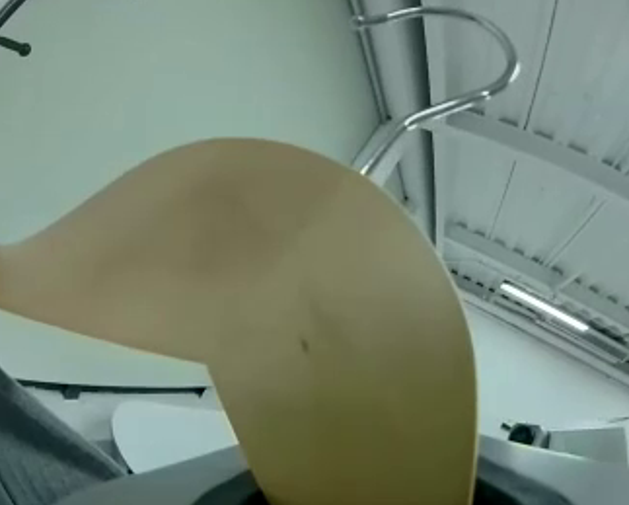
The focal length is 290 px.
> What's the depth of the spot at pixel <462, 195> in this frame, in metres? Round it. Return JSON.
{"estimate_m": 2.50}
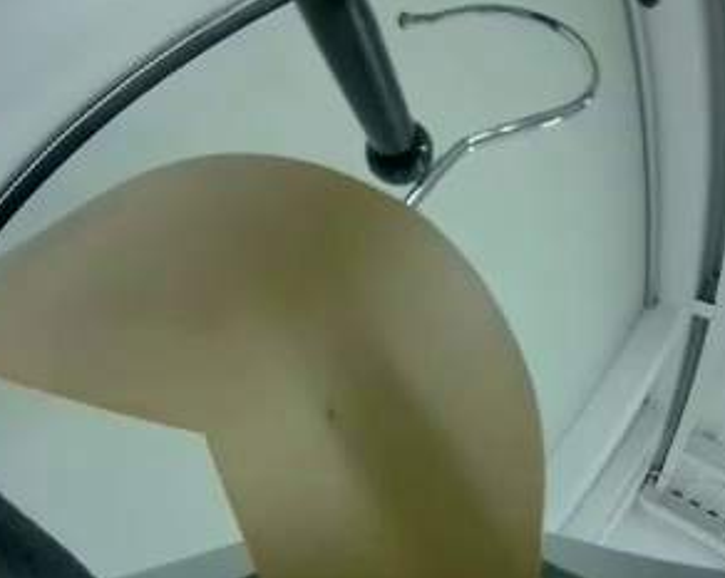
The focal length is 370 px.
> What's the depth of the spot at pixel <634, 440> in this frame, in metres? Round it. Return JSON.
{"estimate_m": 1.83}
